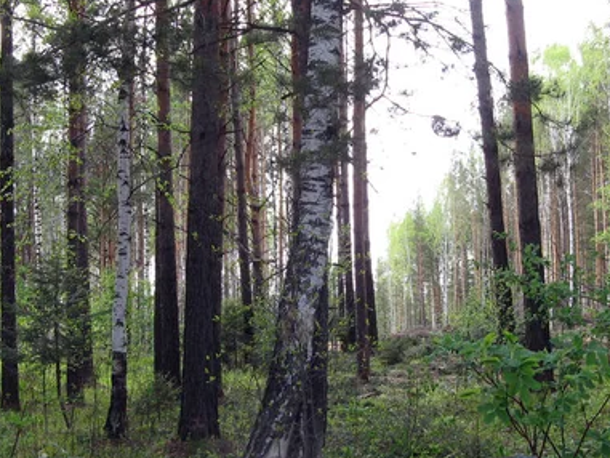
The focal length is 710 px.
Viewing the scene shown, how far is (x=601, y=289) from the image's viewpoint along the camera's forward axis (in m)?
4.55

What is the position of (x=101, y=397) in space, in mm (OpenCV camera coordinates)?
(-3968, 3315, 14081)

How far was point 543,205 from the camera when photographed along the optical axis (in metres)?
42.5

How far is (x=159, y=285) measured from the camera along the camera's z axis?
42.0 ft

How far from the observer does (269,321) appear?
6635 millimetres

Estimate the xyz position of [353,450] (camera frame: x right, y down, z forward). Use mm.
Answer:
(510, 2350, 7397)

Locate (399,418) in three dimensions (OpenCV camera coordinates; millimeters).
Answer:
(1124, 2257, 8274)

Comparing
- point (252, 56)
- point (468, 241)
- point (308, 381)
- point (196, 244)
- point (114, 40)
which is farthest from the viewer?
point (468, 241)

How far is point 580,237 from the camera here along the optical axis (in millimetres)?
40963

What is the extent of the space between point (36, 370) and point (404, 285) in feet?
169

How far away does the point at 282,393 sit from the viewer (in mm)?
5950

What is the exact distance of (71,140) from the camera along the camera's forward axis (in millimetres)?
14582

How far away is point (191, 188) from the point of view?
959cm

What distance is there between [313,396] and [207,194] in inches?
165

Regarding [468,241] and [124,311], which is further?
[468,241]

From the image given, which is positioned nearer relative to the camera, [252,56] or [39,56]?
[39,56]

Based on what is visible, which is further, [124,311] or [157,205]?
[157,205]

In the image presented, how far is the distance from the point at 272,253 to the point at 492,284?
13462 mm

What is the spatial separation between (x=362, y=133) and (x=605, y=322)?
1138cm

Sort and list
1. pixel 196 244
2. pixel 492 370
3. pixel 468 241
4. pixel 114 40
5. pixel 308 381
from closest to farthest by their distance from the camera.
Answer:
pixel 492 370, pixel 308 381, pixel 114 40, pixel 196 244, pixel 468 241

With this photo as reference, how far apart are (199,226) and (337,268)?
2.79 meters

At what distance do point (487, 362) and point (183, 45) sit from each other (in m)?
7.11

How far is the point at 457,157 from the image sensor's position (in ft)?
166
